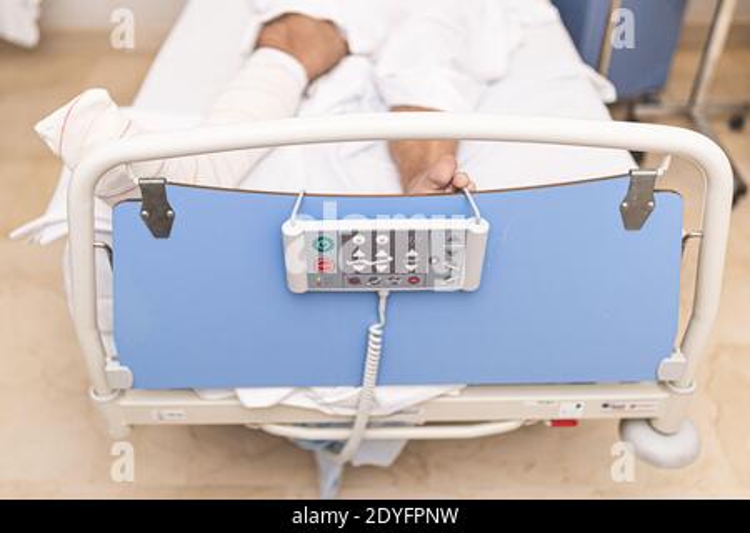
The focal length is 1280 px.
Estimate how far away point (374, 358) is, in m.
1.806
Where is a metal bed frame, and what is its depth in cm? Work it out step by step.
Pixel: (444, 408)
Opposite edges: (74, 278), (719, 298)
Size in pixels = √((719 - 74)² + (298 - 278)²) = 645 px
Real size ≈ 91.6 cm
Depth = focal length · real size / size in pixels = 1280 · 91.6 / 645 = 181.8 cm
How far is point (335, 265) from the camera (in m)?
1.709
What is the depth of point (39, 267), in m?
2.716
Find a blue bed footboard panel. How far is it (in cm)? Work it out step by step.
Pixel: (429, 338)
Opposite edges: (119, 298), (679, 288)
Size in pixels = √((679 - 119)² + (298 - 288)²) = 560 px
Real size ≈ 78.6 cm
Depth = focal length · real size / size in pixels = 1280 · 78.6 / 560 = 179.7 cm
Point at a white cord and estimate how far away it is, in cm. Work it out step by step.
Pixel: (367, 383)
Opposite edges: (347, 462), (387, 292)
Size in pixels = √((387 - 347)² + (462 - 292)²) = 175 px
Real size ≈ 25.0 cm
Depth = focal length · real size / size in pixels = 1280 · 25.0 / 175 = 182.9 cm
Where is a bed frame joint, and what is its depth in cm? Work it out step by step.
Pixel: (155, 207)
Opposite edges: (149, 179), (164, 237)
Size in pixels = √((164 - 149)² + (237 - 179)²) = 60 px
Real size ≈ 8.1 cm
Depth = focal length · real size / size in pixels = 1280 · 8.1 / 60 = 172.8 cm
